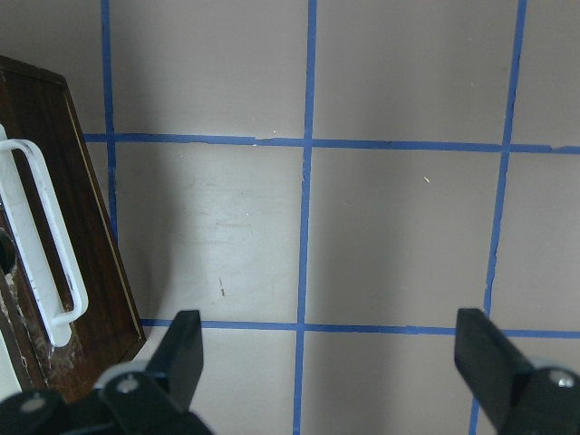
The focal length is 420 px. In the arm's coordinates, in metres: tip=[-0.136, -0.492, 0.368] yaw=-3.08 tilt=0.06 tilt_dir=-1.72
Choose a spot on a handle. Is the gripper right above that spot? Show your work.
Handle: at (57, 319)
Where the gripper would land: (310, 202)
Gap right in the picture ≈ -0.227 m
Gap up in the picture ≈ -0.080 m
Picture right, in the arm's axes = (cos(yaw), sin(yaw)) = (cos(-3.08), sin(-3.08)) = (-0.998, -0.062)
Picture up, in the arm's axes = (-sin(yaw), cos(yaw)) = (0.062, -0.998)
Move = gap right × picture right + gap up × picture up = -0.227 × (-0.998, -0.062) + (-0.080) × (0.062, -0.998) = (0.222, 0.094) m
Goal = tip + move = (-0.136, -0.492) + (0.222, 0.094) = (0.086, -0.398) m
Distance to move = √(0.222² + 0.094²) = 0.241 m
Lined up (within 0.02 m)? 0.241 ≥ 0.02, so no
